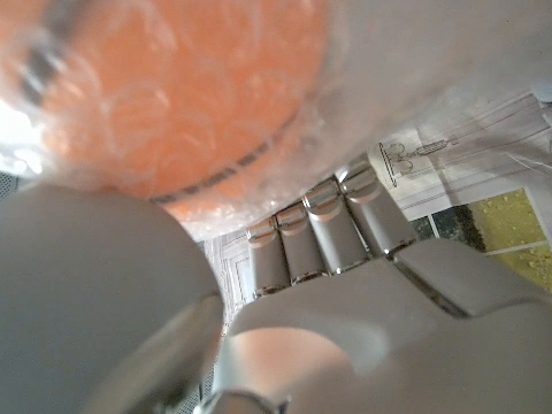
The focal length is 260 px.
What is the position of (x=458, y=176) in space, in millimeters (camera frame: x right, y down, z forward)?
(291, -45, 405)

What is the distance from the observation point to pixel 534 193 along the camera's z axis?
1.161ft

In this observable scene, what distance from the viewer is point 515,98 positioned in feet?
1.319

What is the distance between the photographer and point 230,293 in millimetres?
618

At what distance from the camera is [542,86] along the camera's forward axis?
1.262ft

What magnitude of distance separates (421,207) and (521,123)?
0.605 ft

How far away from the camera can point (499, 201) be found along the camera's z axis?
0.371 m

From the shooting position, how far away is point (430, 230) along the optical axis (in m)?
0.403

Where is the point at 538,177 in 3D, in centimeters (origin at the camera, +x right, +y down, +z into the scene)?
(37.1, -3.8, 35.7)

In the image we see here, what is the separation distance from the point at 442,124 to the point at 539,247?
228mm

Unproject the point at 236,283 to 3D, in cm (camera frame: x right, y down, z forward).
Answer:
(-9.4, 16.8, 60.8)

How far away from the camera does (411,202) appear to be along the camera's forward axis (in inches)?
16.97

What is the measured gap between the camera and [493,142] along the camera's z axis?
1.323 ft

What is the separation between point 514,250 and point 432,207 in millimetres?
112

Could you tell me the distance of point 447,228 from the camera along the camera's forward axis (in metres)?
0.392
